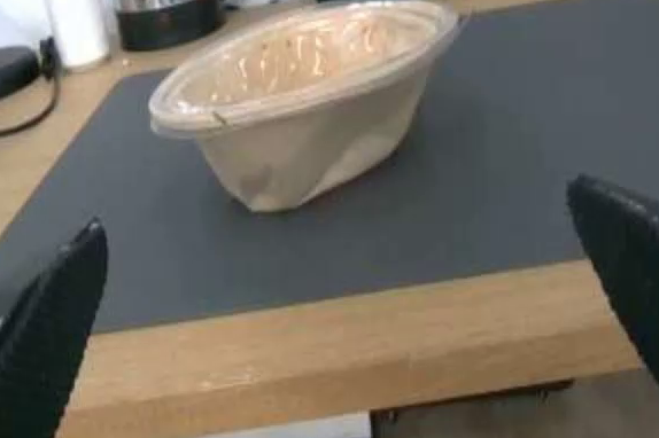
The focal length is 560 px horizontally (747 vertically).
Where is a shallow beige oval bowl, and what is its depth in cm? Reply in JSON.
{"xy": [304, 92], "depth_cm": 29.3}
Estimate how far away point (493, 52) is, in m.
0.518
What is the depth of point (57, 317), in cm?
9.6
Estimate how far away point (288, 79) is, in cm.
41.5
